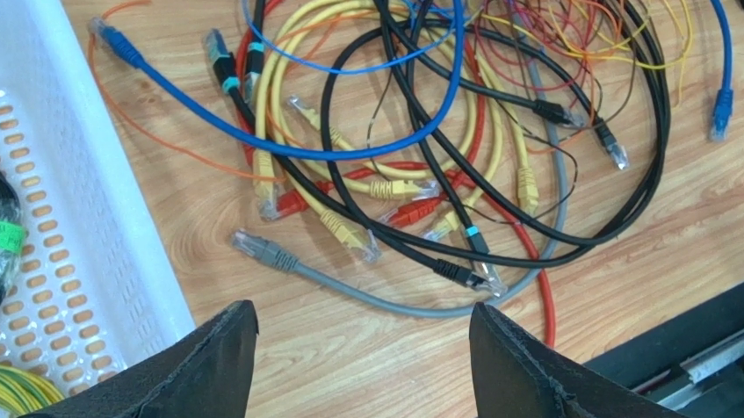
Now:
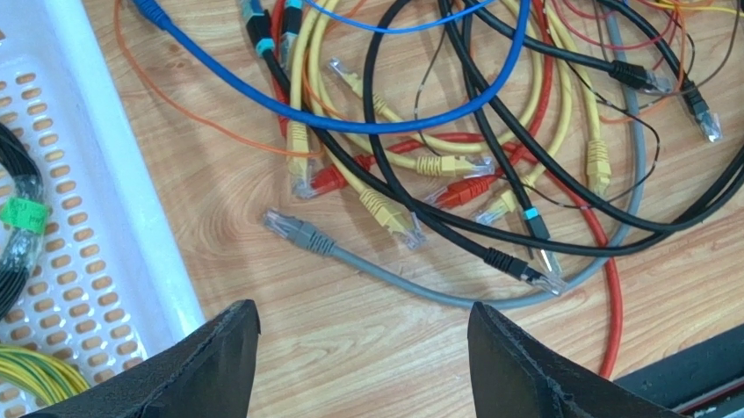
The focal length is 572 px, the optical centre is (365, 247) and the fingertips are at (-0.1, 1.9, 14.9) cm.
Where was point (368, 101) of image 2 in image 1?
[325, 133]
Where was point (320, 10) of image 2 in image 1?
[280, 53]
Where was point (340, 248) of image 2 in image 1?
[303, 264]
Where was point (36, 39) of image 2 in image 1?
[19, 74]
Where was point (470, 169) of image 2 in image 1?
[417, 191]
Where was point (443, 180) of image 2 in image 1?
[394, 202]
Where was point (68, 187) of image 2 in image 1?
[43, 211]
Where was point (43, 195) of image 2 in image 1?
[20, 218]
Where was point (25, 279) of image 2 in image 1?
[2, 298]
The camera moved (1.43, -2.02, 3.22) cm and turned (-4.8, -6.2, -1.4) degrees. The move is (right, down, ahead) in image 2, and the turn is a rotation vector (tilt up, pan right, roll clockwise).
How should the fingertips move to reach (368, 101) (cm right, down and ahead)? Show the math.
Same point in image 1: (325, 133)
Lens distortion: small
With the camera's turn undone = (325, 133) rotated by (4.8, 6.2, 1.4) degrees = (390, 82)
Shift in x = 390 - 368 = 22 px
Pixels from centre = 390 - 365 = 25 px
Depth = (focal length * move right - pixels from centre * move ahead) / shift = (572 * 1.43 - 25 * 3.22) / 22 = (817.96 - 80.5) / 22 = 737.46 / 22 = 33.5 cm
Right of the camera = (x - centre x) * depth / focal length = (368 - 365) * 33.5 / 572 = 0.2 cm
Down from the camera = (y - centre y) * depth / focal length = (101 - 247) * 33.5 / 572 = -8.6 cm
From the fingertips = (right, down, depth) - fingertips = (0.2, -8.6, 33.5) - (-0.1, 1.9, 14.9) = (0.3, -10.5, 18.6) cm
Between the fingers? no
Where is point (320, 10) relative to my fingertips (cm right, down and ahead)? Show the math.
Same point in image 1: (280, 53)
Lens distortion: small
With the camera's turn undone = (280, 53) rotated by (4.8, 6.2, 1.4) degrees = (346, -1)
Shift in x = 346 - 320 = 26 px
Pixels from centre = 346 - 365 = -19 px
Depth = (focal length * move right - pixels from centre * move ahead) / shift = (572 * 1.43 - (-19) * 3.22) / 26 = (817.96 - (-61.18)) / 26 = 879.14 / 26 = 33.8 cm
Right of the camera = (x - centre x) * depth / focal length = (320 - 365) * 33.8 / 572 = -2.7 cm
Down from the camera = (y - centre y) * depth / focal length = (10 - 247) * 33.8 / 572 = -14.0 cm
From the fingertips = (right, down, depth) - fingertips = (-2.7, -14.0, 33.8) - (-0.1, 1.9, 14.9) = (-2.6, -15.9, 18.9) cm
Between the fingers? no
